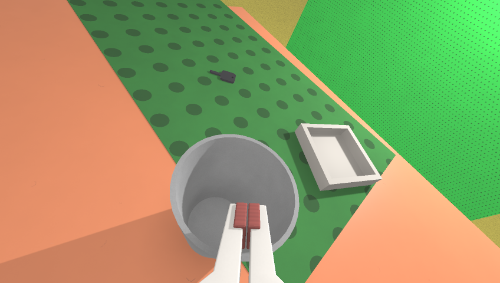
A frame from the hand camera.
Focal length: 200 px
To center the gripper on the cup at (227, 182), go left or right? Left
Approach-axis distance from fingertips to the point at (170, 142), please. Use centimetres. 12.7 cm
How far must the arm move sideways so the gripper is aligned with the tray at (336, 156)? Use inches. 5.1 in right
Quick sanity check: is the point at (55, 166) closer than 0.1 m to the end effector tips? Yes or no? No
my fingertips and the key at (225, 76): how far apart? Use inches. 10.8 in
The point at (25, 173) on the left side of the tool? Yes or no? Yes
